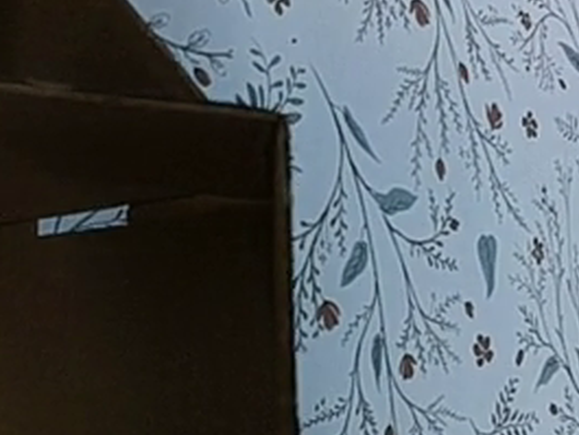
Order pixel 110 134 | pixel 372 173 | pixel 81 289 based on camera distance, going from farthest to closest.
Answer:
pixel 372 173 > pixel 81 289 > pixel 110 134

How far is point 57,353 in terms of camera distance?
15.0 cm

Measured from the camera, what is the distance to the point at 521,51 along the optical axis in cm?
42.9

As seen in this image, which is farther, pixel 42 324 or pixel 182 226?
pixel 42 324

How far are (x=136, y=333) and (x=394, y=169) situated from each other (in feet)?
0.699

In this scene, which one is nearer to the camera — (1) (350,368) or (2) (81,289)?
(2) (81,289)

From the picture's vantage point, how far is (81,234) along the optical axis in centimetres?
14.9

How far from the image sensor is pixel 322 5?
0.313m

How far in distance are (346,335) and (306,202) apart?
0.183ft

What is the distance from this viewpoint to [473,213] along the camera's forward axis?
0.368 meters

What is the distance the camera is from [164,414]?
130 millimetres

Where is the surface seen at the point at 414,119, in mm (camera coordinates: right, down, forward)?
(58, -46, 345)

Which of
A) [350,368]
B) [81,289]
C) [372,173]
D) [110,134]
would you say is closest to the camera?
[110,134]

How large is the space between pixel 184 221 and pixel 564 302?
1.151 feet

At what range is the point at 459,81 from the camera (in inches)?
14.83

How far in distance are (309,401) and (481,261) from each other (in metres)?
0.135

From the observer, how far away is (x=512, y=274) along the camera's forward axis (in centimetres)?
38.8

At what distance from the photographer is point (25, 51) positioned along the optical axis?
12.2 cm

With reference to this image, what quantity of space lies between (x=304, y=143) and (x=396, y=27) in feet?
0.301

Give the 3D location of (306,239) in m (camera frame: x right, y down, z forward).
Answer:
(0.007, 0.008, 0.290)

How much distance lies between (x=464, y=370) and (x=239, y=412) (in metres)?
0.250

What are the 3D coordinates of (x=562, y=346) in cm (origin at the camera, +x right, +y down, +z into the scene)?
(16.2, 7.5, 41.8)

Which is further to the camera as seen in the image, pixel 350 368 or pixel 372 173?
pixel 372 173
